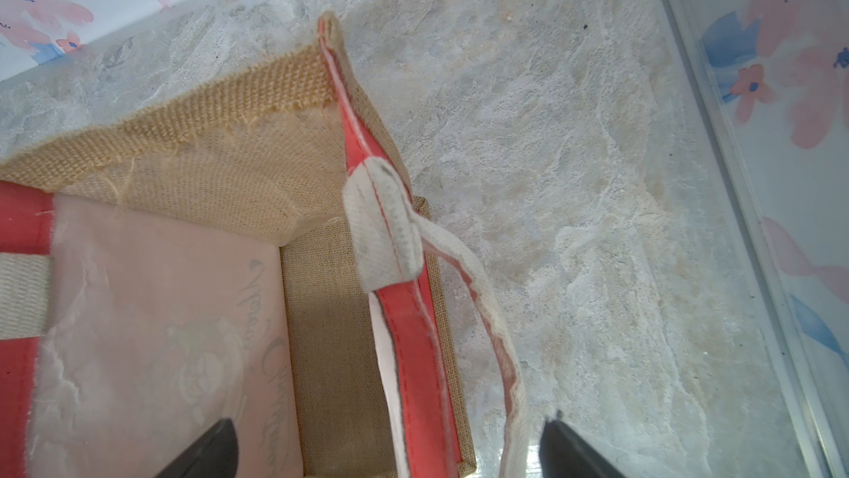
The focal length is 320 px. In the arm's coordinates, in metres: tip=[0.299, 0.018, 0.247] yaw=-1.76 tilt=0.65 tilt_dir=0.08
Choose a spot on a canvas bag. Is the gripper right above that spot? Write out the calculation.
Canvas bag: at (193, 152)
Going straight down, the gripper lands at: (408, 422)
Gap right in the image: about -0.106 m
Gap up in the image: about 0.104 m
Image right, in the arm's axes = (cos(yaw), sin(yaw)) = (cos(-1.76), sin(-1.76)) = (-0.188, -0.982)
Image up, in the arm's axes = (-sin(yaw), cos(yaw)) = (0.982, -0.188)
Move = gap right * image right + gap up * image up = -0.106 * (-0.188, -0.982) + 0.104 * (0.982, -0.188) = (0.122, 0.085) m
New position = tip + move = (0.299, 0.018) + (0.122, 0.085) = (0.421, 0.103) m
Length of the move = sqrt(0.122^2 + 0.085^2) = 0.149 m
Lined up (within 0.02 m)? 0.149 >= 0.02, so no
